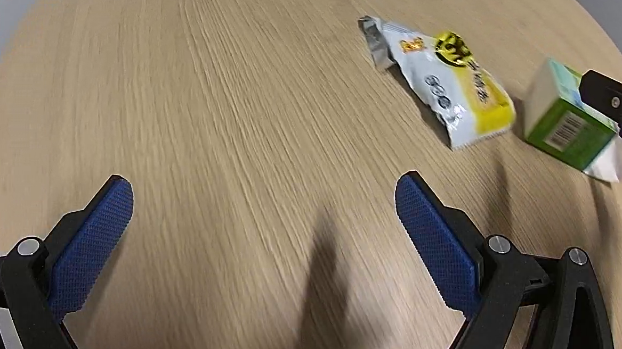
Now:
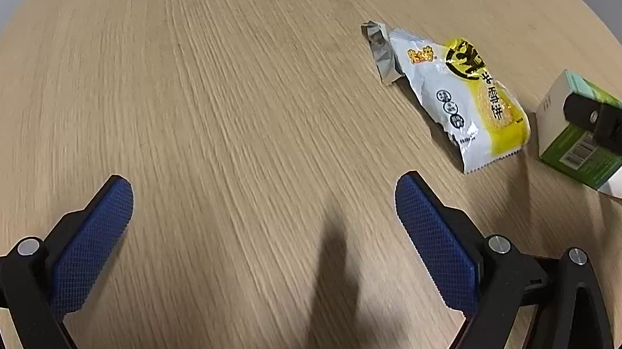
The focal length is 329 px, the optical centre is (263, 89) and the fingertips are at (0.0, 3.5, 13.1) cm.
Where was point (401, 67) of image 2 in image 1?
[393, 55]
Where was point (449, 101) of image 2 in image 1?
[436, 85]
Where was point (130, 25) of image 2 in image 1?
[146, 18]
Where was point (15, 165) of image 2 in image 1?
[39, 146]
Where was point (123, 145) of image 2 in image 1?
[142, 122]
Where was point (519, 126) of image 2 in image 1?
[504, 109]
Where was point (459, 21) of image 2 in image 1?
[451, 18]
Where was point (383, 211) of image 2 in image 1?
[376, 181]
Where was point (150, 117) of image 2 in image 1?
[166, 97]
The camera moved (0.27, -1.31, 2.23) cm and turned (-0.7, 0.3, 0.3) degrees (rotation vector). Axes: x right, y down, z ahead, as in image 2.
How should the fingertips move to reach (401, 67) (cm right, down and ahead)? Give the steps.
Match in image 1: (393, 55)
Lens distortion: small
Corrected for the turn = (393, 55) rotated by (0.7, -0.3, -0.3) degrees = (391, 50)
Disparity in y = 50 - 67 = -17 px
Pixels from centre = 50 - 89 = -39 px
Depth = (focal length * move down - pixels from centre * move ahead) / disparity = (329 * (-1.31) - (-39) * 2.23) / (-17) = (-430.99 - (-86.97)) / (-17) = -344.02 / (-17) = 20.2 cm
Right of the camera ≈ 9.1 cm
Down from the camera ≈ -1.4 cm
Offset = (right, down, depth) - fingertips = (9.1, -1.4, 20.2) - (0.0, 3.5, 13.1) = (9.1, -4.9, 7.1) cm
Is that point where the fingertips would close? no
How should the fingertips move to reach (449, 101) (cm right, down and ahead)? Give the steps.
Match in image 1: (436, 85)
Lens distortion: too large to triangulate
Depth by eye ≈ 17.4 cm
Right of the camera ≈ 11.1 cm
Down from the camera ≈ 0.8 cm
Offset = (right, down, depth) - fingertips = (11.1, 0.8, 17.4) - (0.0, 3.5, 13.1) = (11.1, -2.7, 4.3) cm
Is that point where the fingertips would close? no
